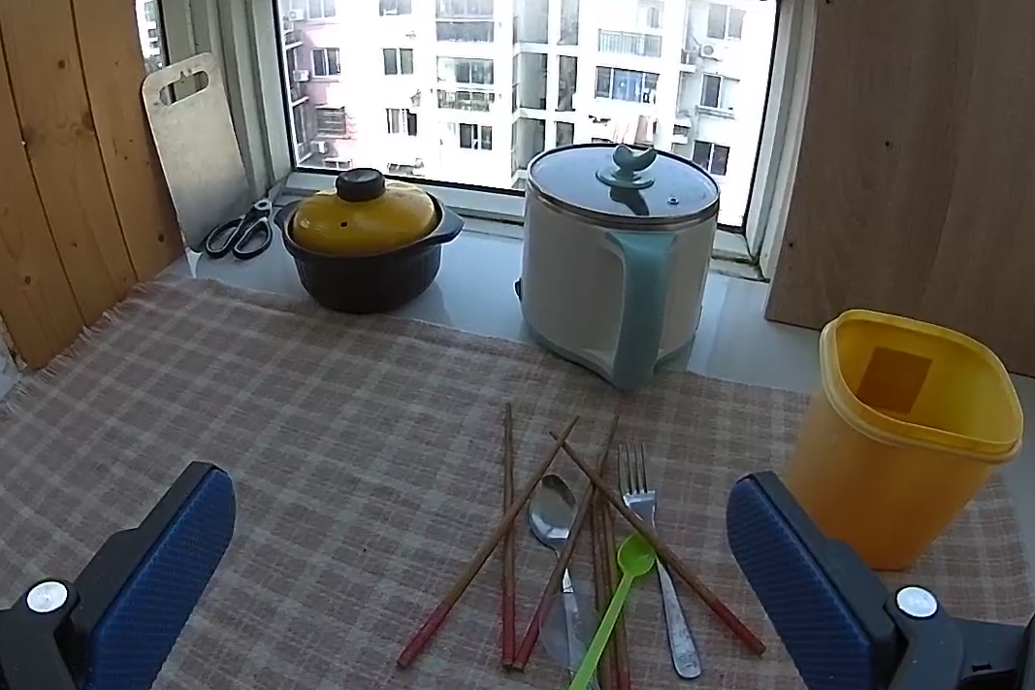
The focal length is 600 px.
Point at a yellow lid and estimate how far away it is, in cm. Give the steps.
Location: (372, 213)
Edge pixels: (291, 221), (432, 201)
Size in the image = sqrt((432 - 291)^2 + (221 - 201)^2) = 142 px
Physical size: about 14.3 cm
Depth = focal length * physical size / size in the image = 600 * 14.3 / 142 = 60.4 cm
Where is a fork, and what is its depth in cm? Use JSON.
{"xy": [630, 458], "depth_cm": 42.8}
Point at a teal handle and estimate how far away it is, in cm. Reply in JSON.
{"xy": [647, 252], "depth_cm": 41.4}
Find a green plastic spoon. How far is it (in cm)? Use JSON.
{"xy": [636, 559], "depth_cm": 35.1}
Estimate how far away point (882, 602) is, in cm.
6.4
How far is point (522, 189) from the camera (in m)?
0.768
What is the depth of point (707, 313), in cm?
58.9
